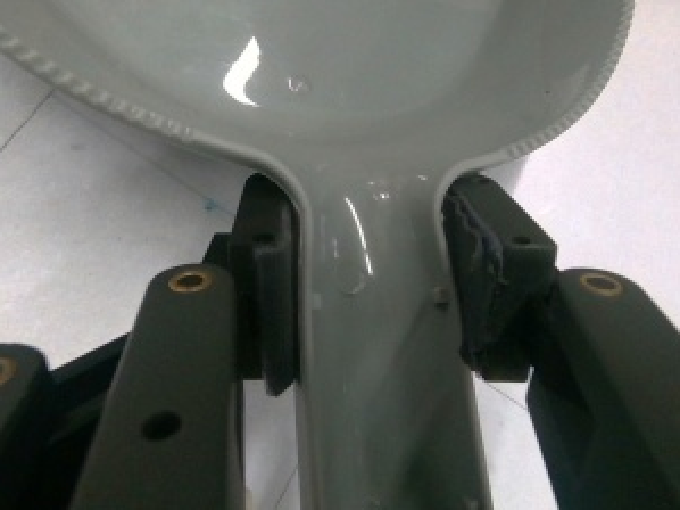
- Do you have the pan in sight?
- yes
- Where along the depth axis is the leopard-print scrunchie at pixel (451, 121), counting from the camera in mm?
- The camera can't see the leopard-print scrunchie from here.
